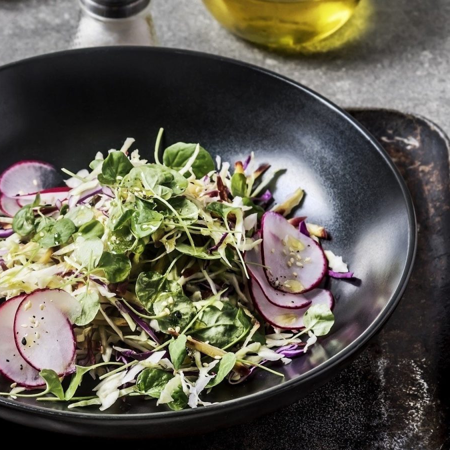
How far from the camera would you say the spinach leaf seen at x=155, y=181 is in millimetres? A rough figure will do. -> 447mm
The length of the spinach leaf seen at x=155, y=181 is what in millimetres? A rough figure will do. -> 26mm
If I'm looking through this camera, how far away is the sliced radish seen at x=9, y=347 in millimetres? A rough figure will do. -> 429mm
